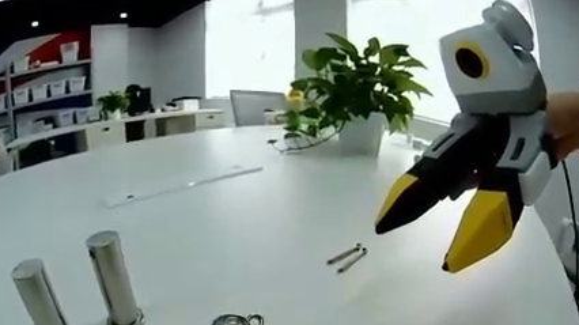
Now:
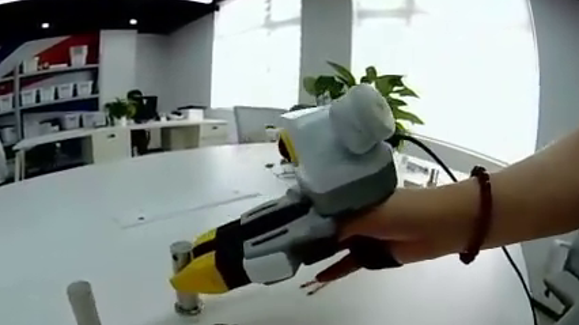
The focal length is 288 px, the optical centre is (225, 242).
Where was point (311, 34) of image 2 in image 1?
[305, 19]
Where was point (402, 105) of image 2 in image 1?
[410, 76]
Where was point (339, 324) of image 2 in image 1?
[381, 307]
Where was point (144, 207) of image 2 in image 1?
[135, 186]
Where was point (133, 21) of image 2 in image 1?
[124, 14]
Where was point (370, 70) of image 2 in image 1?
[373, 41]
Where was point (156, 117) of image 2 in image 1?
[151, 109]
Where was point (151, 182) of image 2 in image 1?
[143, 163]
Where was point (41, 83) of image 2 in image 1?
[33, 82]
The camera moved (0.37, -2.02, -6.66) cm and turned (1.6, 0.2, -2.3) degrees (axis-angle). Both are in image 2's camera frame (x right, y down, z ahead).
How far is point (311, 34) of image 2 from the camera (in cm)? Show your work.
Same point in image 1: (305, 19)
Lens distortion: too large to triangulate
Depth ~ 240.1 cm
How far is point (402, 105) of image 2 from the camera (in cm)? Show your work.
Same point in image 1: (410, 76)
Lens distortion: too large to triangulate
Depth ~ 66.2 cm
